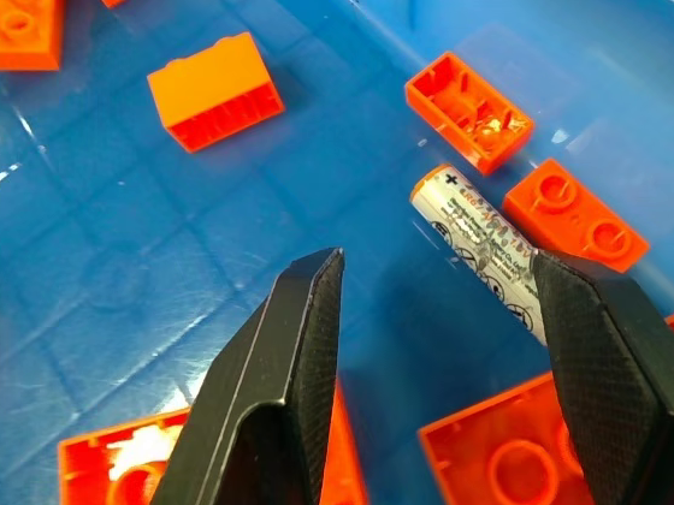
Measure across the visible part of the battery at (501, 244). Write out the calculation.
Real size: about 1.5 cm
Edge pixels: (474, 271), (517, 230)
Apparent size = sqrt((517 - 474)^2 + (271 - 230)^2) = 59 px
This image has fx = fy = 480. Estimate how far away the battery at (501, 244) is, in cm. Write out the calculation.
Distance = focal length * real size / apparent size = 480 * 1.5 / 59 = 12.2 cm
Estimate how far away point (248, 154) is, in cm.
15.1
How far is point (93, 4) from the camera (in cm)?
18.1
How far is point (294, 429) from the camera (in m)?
0.062
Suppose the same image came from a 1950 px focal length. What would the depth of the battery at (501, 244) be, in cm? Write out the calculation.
Distance = focal length * real size / apparent size = 1950 * 1.5 / 59 = 49.6 cm
